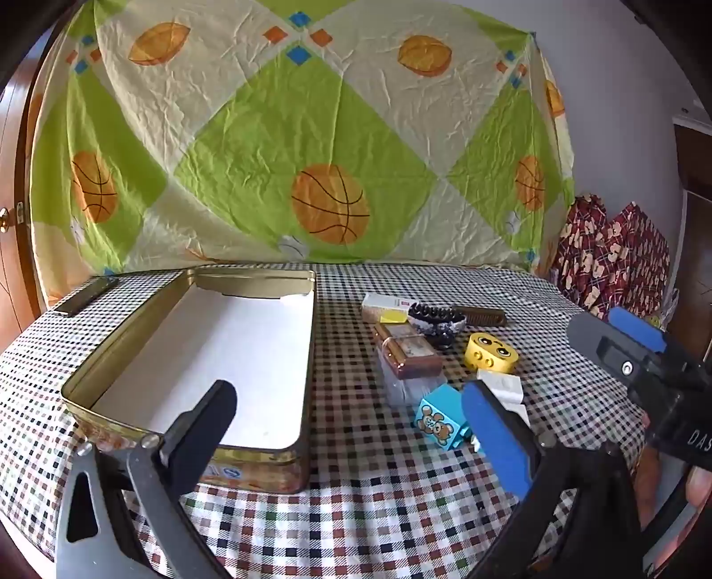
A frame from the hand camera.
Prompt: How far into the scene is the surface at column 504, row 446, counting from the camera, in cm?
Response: 6.9

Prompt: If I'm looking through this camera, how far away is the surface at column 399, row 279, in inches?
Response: 20.3

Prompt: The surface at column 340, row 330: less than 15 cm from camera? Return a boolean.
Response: False

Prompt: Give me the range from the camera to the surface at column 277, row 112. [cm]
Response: 38.3

